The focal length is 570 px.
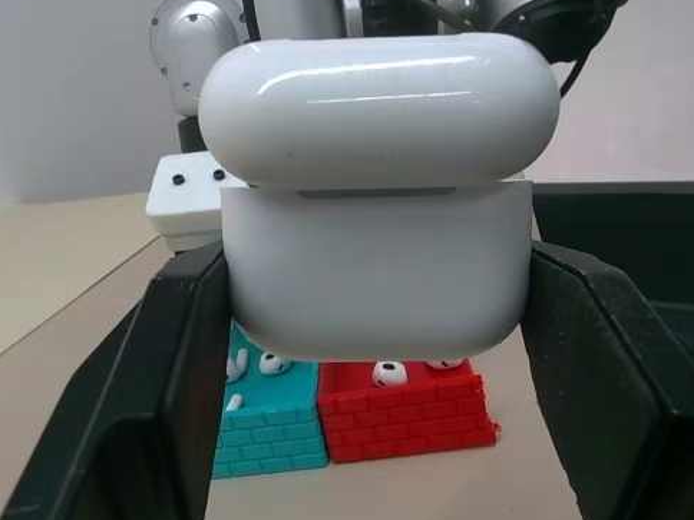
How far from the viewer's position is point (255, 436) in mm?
245

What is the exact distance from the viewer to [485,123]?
74mm

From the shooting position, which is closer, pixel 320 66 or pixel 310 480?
pixel 320 66

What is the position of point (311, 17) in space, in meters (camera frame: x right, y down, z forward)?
(-0.018, -0.126, 0.287)

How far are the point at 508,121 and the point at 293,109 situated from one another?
28mm

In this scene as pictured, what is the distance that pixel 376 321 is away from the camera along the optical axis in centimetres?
9.0

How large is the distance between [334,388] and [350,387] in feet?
0.041

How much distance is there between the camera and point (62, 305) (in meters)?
0.460

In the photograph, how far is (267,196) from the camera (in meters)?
0.086

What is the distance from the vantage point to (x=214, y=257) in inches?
3.52

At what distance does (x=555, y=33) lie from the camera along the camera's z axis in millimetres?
290

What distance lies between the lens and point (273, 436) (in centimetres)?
24.5

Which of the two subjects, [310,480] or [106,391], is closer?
[106,391]

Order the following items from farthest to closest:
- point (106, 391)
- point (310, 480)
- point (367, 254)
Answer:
point (310, 480) > point (367, 254) > point (106, 391)

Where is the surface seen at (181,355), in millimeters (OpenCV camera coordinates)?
(-19, 11, 66)

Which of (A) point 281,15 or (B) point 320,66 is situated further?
(A) point 281,15

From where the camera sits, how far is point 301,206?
8.6 cm

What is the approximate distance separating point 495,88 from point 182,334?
0.050m

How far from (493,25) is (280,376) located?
0.220m

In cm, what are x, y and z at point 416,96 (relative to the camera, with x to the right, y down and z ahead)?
(0.9, -2.1, 7.3)

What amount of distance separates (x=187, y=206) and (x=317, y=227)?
0.559ft

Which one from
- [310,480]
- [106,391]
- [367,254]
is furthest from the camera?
[310,480]
